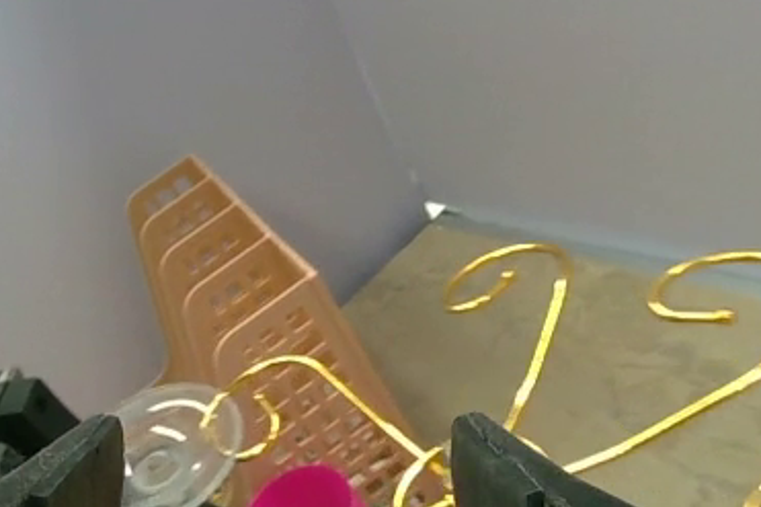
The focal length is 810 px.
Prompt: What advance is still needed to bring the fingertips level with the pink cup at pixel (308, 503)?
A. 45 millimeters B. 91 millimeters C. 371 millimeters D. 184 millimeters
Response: D. 184 millimeters

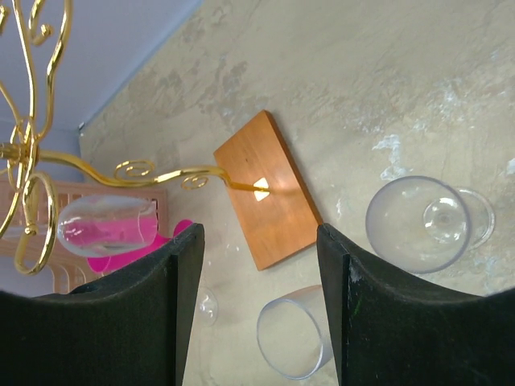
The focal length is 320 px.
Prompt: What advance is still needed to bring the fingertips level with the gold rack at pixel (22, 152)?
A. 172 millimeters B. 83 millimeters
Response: B. 83 millimeters

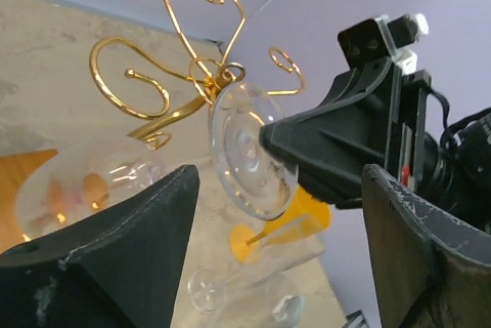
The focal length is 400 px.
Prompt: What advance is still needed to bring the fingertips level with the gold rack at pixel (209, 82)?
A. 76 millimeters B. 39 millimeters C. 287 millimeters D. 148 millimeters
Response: D. 148 millimeters

